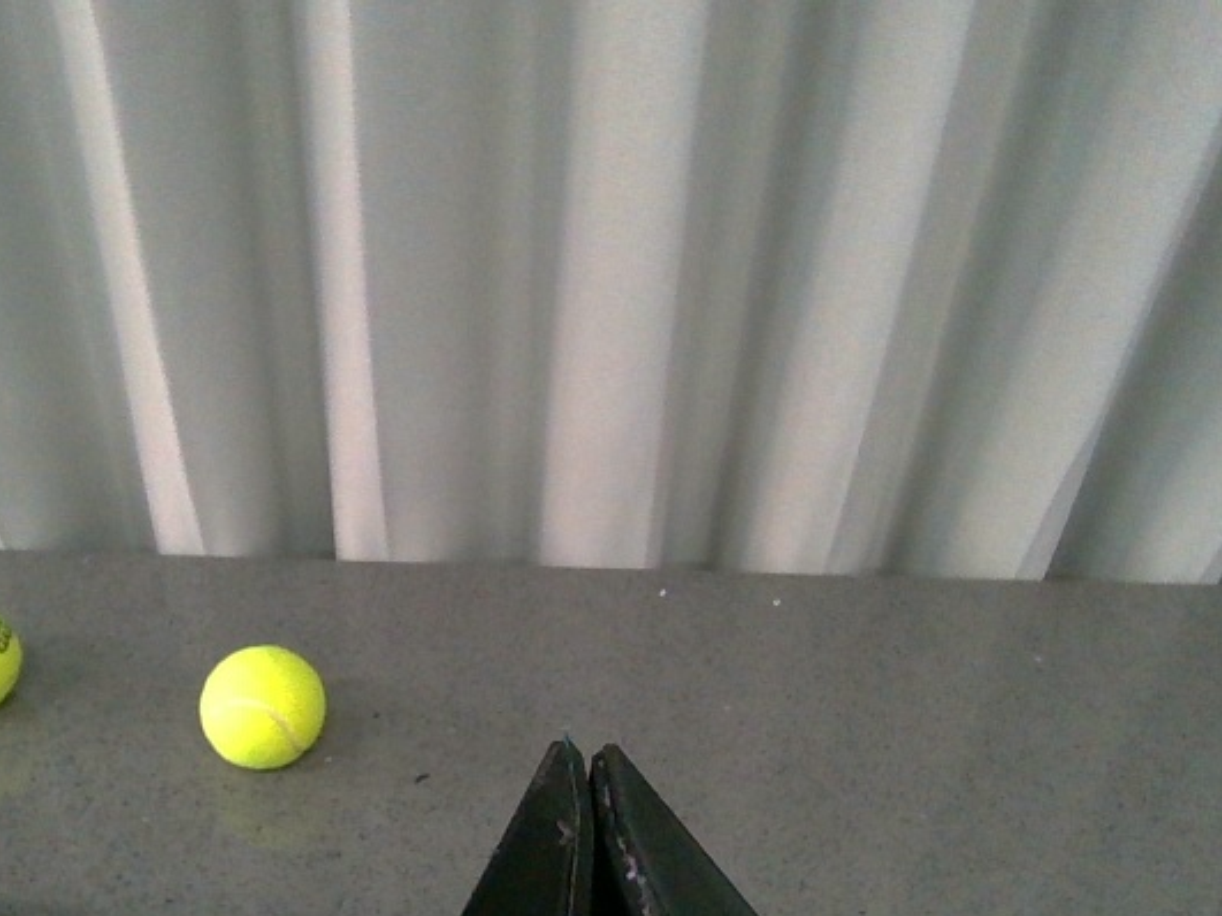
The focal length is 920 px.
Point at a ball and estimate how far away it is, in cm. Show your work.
Pixel: (263, 703)
Opposite edges: (201, 706), (325, 706)
Span in pixels = 325 - 201 = 124 px
Actual span ≈ 6.6 cm
Depth = focal length * actual span / span in pixels = 920 * 6.6 / 124 = 49.0 cm
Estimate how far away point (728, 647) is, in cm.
62.2
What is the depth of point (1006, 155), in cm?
56.2
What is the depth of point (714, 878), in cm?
7.8
